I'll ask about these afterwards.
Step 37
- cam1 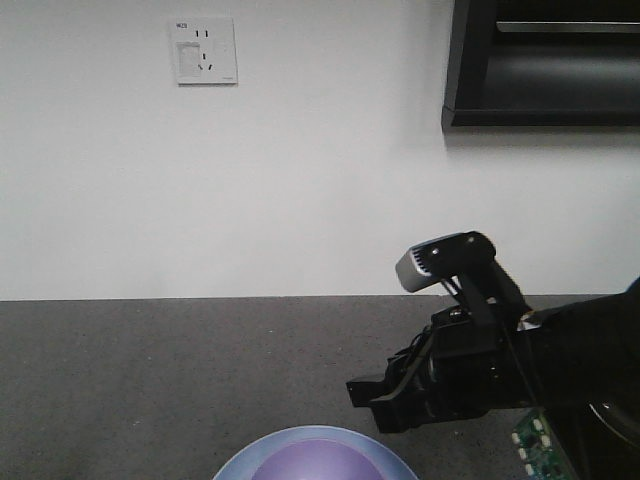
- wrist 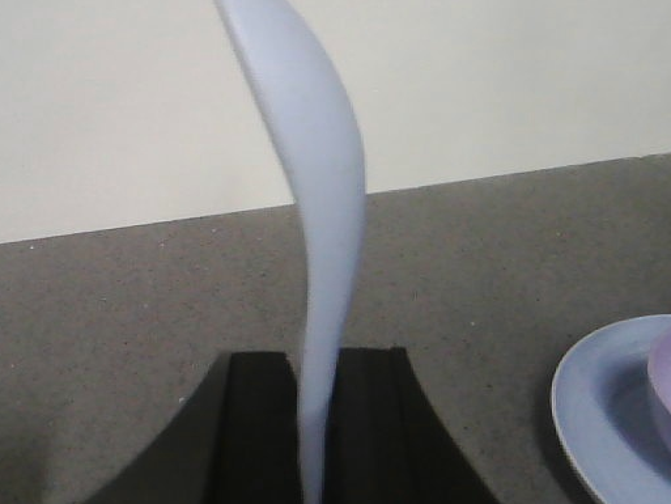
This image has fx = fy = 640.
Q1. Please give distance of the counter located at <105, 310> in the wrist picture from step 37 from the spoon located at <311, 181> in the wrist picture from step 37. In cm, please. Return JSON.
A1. {"estimate_cm": 51.3}

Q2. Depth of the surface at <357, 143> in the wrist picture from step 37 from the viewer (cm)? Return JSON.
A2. {"estimate_cm": 9.1}

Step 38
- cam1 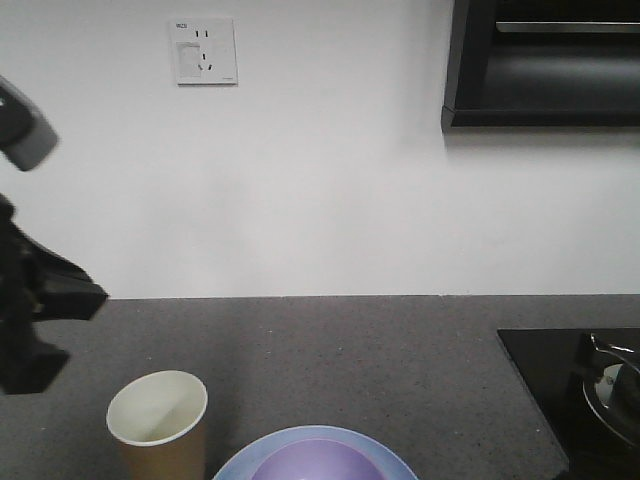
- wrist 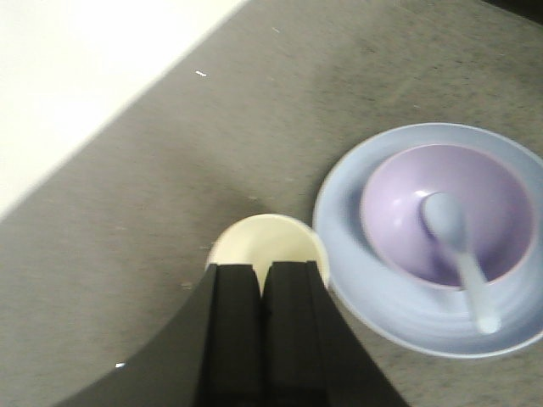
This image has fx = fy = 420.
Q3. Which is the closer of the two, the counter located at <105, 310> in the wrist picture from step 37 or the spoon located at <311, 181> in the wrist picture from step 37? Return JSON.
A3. {"estimate": "spoon"}

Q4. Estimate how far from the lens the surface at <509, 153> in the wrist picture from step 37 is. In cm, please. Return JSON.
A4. {"estimate_cm": 75.2}

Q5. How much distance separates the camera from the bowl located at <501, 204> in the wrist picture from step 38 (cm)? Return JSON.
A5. {"estimate_cm": 36.9}

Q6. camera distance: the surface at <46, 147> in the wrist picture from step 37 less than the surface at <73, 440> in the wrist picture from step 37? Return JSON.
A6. {"estimate": false}

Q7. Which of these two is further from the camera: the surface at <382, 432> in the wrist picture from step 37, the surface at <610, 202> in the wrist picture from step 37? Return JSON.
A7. {"estimate": "surface at <610, 202> in the wrist picture from step 37"}

